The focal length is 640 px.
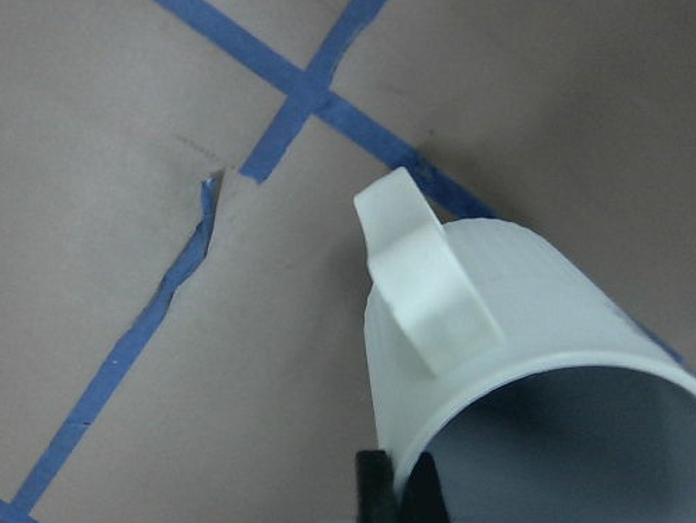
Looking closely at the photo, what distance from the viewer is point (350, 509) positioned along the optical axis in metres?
0.29

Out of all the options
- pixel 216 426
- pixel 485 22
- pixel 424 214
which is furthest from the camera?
pixel 216 426

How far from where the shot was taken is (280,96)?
23.4 cm

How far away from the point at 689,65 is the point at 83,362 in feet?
0.86

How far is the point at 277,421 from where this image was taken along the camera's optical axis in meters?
0.28

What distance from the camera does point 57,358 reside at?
27.4cm

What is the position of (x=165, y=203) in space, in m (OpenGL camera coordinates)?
(-0.071, 0.023, -0.249)

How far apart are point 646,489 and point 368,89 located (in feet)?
0.51

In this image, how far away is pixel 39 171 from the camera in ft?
0.81

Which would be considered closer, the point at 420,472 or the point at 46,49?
the point at 420,472

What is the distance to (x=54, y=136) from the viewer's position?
0.24 m

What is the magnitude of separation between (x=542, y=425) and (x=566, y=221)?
7.8 centimetres

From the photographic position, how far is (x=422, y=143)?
23.8 centimetres

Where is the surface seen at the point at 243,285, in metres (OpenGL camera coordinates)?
(-0.042, -0.010, -0.259)

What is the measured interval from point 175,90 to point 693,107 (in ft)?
0.61

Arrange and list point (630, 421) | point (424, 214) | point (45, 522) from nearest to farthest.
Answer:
point (424, 214) < point (630, 421) < point (45, 522)

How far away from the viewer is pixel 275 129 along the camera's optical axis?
0.24 m

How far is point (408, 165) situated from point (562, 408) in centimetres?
10.1

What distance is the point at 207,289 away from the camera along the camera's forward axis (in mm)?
261

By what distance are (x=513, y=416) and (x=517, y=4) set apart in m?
0.14

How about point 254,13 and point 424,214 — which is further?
point 254,13

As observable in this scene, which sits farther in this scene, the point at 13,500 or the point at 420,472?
the point at 13,500

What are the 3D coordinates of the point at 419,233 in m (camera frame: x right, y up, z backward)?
(0.016, 0.006, -0.141)
